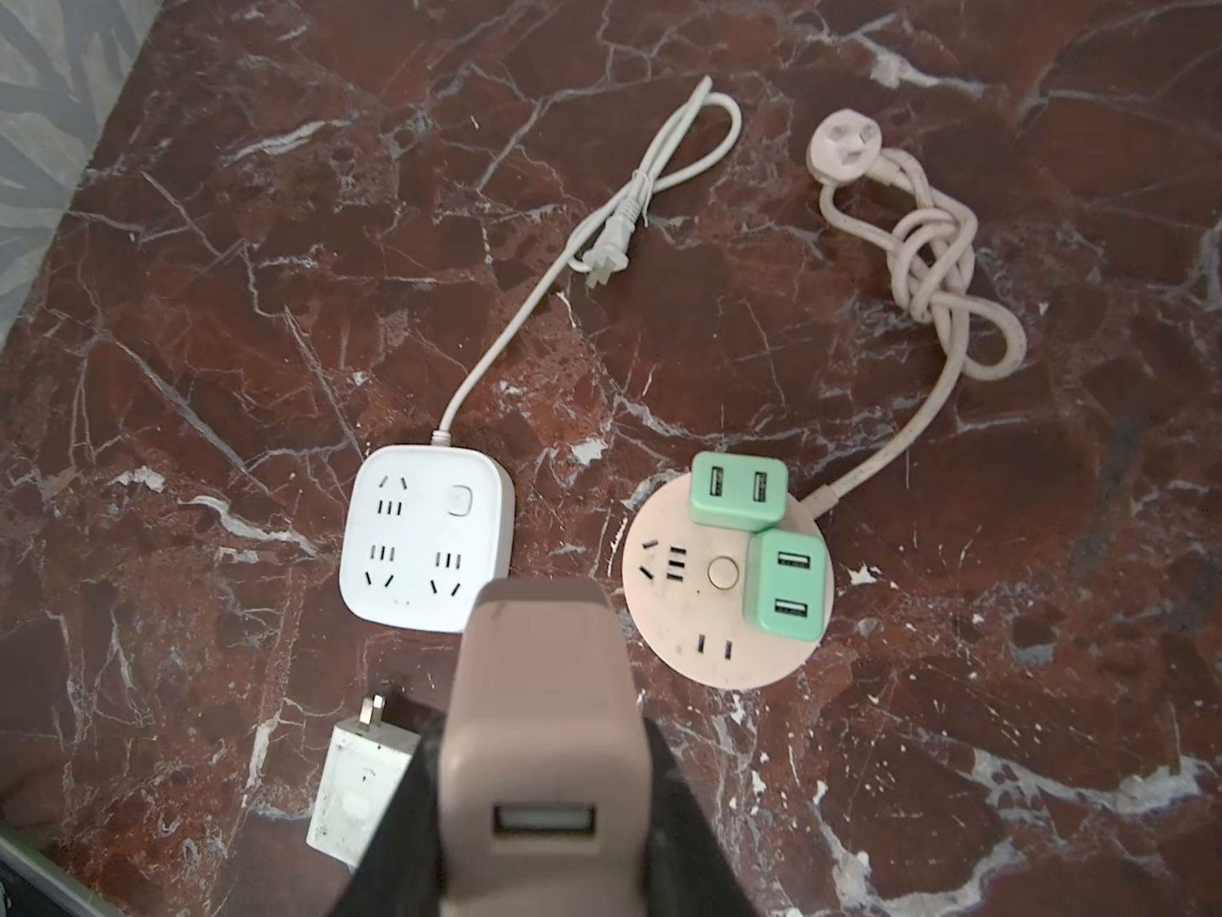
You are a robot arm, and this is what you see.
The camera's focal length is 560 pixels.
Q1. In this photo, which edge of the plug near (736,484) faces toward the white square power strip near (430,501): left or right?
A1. left

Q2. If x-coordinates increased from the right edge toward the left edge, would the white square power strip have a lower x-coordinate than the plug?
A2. no

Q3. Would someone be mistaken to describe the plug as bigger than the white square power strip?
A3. yes

